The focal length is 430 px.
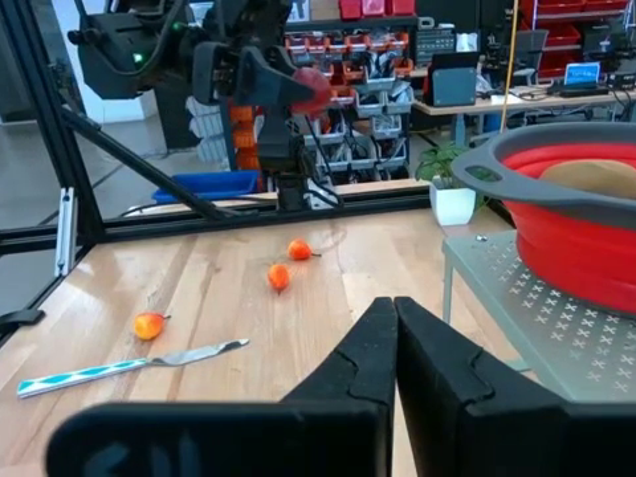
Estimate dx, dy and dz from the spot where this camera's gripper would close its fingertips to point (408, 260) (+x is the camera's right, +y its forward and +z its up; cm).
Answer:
(12.0, 53.4, -1.4)

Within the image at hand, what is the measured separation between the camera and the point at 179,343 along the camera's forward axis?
1.682ft

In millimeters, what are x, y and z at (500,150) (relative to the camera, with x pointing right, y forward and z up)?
(129, 296, 62)

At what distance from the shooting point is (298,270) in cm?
64.6

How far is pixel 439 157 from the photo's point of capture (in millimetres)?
705

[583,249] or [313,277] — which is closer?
[583,249]

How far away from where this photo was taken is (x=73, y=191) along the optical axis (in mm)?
758

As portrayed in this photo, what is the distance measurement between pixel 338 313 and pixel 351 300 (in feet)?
0.110

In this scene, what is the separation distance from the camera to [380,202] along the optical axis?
830 mm

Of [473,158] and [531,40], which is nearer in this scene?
[473,158]

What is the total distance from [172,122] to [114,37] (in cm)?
417.9

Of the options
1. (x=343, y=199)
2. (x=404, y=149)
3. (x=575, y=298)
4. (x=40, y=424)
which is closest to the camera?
(x=575, y=298)

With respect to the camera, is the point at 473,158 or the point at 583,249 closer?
the point at 583,249

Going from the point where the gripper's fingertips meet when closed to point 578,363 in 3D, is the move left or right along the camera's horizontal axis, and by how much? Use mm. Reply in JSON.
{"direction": "right", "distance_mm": 113}

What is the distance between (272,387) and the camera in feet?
1.414

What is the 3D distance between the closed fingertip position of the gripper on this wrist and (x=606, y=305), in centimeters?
19.2

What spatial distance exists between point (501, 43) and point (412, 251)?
3724 mm

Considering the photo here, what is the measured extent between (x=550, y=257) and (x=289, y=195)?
0.595m

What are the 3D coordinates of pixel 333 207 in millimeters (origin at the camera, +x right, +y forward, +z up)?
(31, 823, 59)

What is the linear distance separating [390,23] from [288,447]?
98.06 inches

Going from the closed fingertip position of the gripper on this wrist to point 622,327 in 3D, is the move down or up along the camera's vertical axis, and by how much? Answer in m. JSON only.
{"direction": "down", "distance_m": 0.030}

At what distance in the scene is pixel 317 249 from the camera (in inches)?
27.74

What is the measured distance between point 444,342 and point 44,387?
505 millimetres

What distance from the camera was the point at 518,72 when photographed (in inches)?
132.08

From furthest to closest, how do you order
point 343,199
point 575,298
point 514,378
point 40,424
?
point 343,199 > point 40,424 > point 575,298 > point 514,378

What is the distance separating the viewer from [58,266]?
0.708 meters

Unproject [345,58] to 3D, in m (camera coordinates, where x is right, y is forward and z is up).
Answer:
(0.150, 2.313, 0.969)
